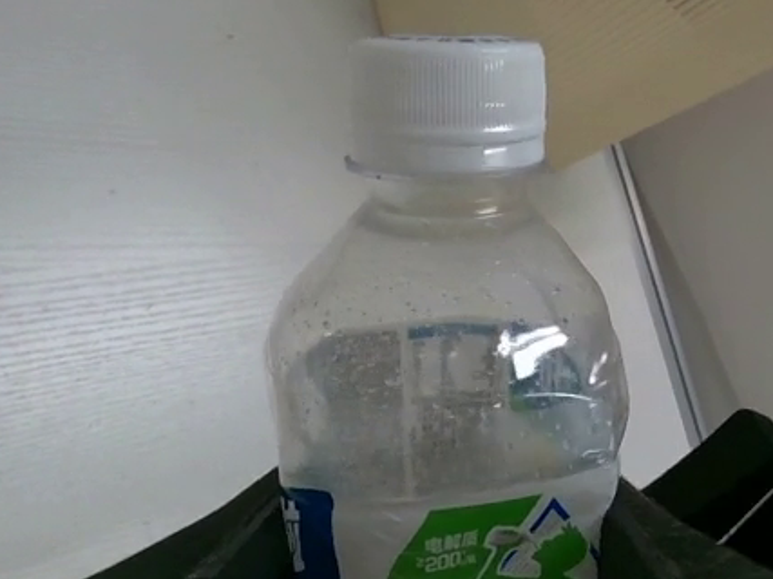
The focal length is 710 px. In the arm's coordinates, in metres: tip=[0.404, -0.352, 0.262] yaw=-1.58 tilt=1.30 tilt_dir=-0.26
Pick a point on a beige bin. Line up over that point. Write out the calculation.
Beige bin: at (647, 33)
Going straight down, the gripper lands at: (453, 474)
Gap right in the image ~ 0.178 m
Gap up in the image ~ 0.278 m
Image right, in the arm's axes = (cos(yaw), sin(yaw)) = (cos(-1.58), sin(-1.58)) = (-0.009, -1.000)
Image up, in the arm's axes = (-sin(yaw), cos(yaw)) = (1.000, -0.009)
Move = gap right * image right + gap up * image up = 0.178 * (-0.009, -1.000) + 0.278 * (1.000, -0.009) = (0.276, -0.181) m
Goal = tip + move = (0.404, -0.352) + (0.276, -0.181) = (0.680, -0.533) m
Length of the move = sqrt(0.276**2 + (-0.181)**2) = 0.330 m
Lined up before the move (within 0.02 m)? 0.330 >= 0.02, so no
